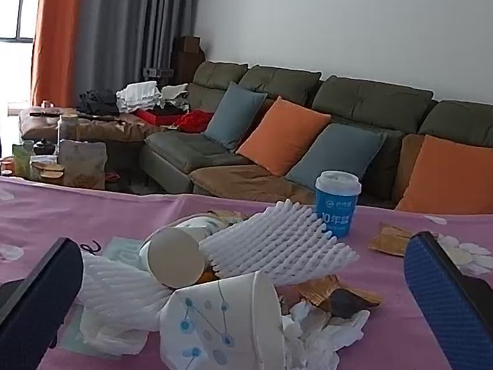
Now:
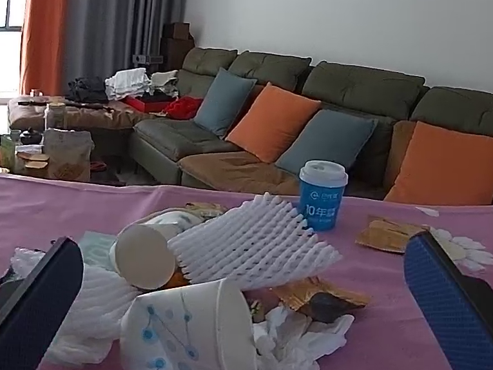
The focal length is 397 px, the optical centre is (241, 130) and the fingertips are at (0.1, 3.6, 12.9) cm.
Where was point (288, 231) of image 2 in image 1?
[309, 234]
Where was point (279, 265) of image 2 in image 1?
[302, 264]
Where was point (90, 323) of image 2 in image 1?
[132, 315]
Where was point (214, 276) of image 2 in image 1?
[245, 272]
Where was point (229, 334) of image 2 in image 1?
[262, 322]
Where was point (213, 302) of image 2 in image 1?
[249, 292]
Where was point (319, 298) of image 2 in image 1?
[337, 296]
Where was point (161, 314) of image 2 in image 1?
[199, 306]
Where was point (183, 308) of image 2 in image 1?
[221, 299]
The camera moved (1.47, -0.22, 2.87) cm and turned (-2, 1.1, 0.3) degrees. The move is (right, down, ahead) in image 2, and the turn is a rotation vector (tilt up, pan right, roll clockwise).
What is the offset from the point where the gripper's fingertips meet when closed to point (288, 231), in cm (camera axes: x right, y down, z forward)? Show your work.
In image 1: (309, 234)
Lens distortion: too large to triangulate
Depth ≈ 30.4 cm
Right of the camera ≈ 3.7 cm
Down from the camera ≈ 7.9 cm
From the fingertips = (right, down, depth) - fingertips = (3.7, 7.9, 30.4) - (0.1, 3.6, 12.9) = (3.6, 4.3, 17.5) cm
Between the fingers? no
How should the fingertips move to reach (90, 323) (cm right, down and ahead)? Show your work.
In image 1: (132, 315)
Lens distortion: too large to triangulate
Depth ≈ 22.9 cm
Right of the camera ≈ -10.1 cm
Down from the camera ≈ 12.9 cm
From the fingertips = (right, down, depth) - fingertips = (-10.1, 12.9, 22.9) - (0.1, 3.6, 12.9) = (-10.2, 9.3, 10.0) cm
Between the fingers? no
